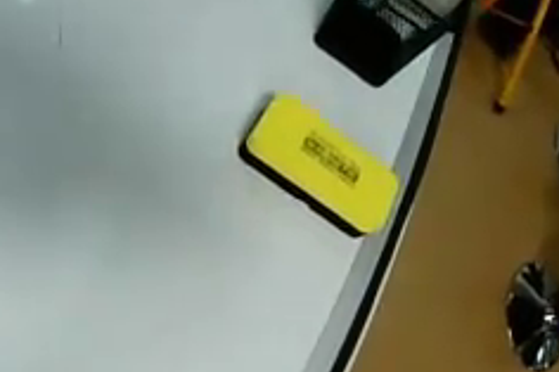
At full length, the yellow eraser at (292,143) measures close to 110mm.
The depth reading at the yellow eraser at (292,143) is 325mm.
